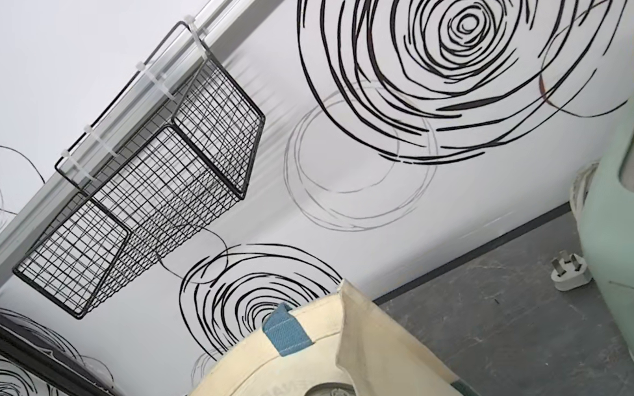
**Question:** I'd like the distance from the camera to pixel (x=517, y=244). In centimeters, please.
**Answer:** 55.3 cm

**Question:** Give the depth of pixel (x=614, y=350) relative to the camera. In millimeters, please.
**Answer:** 401 mm

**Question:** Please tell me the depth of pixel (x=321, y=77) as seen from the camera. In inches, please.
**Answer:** 20.6 in

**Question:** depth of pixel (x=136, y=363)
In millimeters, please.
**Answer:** 846 mm

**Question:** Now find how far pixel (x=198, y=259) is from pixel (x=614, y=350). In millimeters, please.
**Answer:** 546 mm

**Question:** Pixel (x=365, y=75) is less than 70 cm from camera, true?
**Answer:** yes

